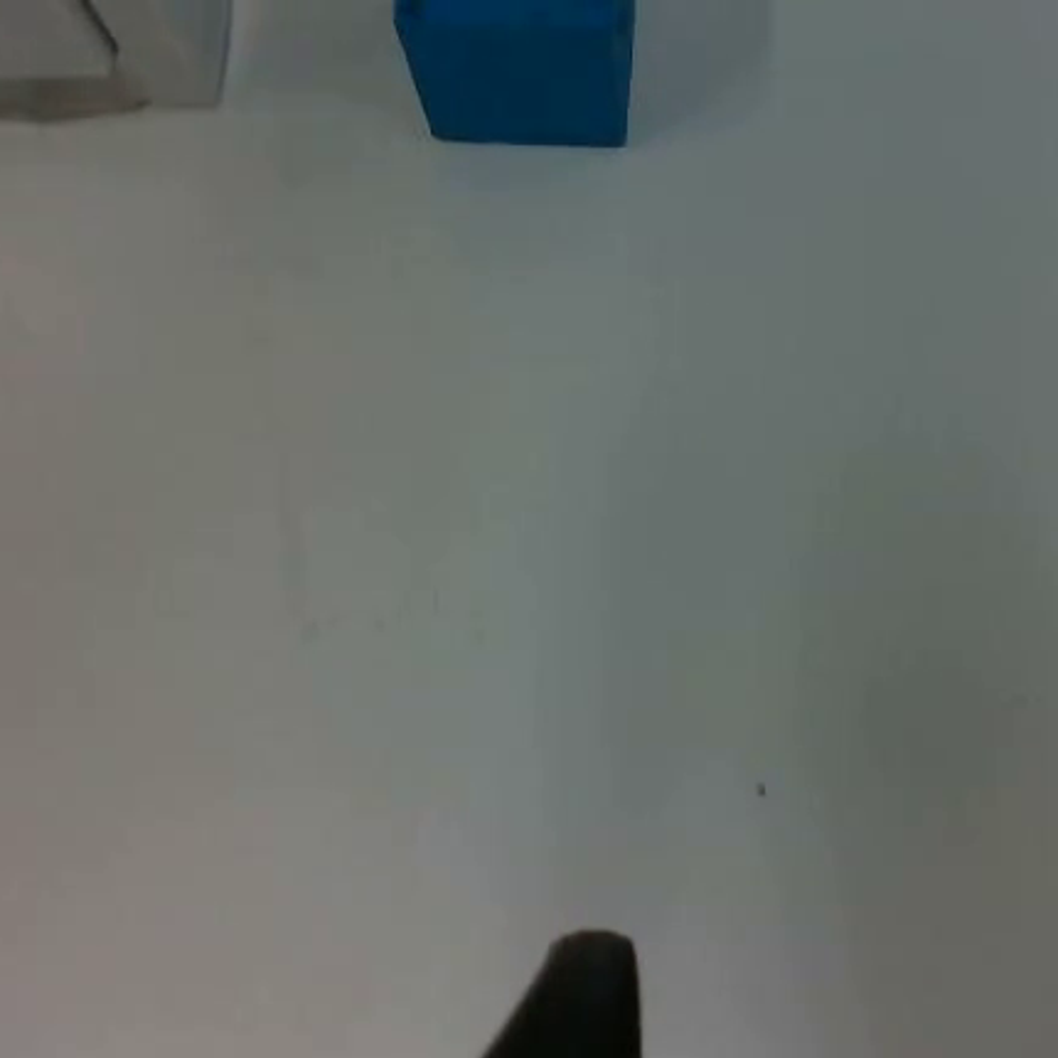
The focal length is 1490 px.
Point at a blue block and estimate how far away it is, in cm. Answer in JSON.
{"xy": [505, 72], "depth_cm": 36.0}
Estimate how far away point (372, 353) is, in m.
0.379
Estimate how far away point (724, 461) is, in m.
0.370
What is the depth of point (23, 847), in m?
0.348
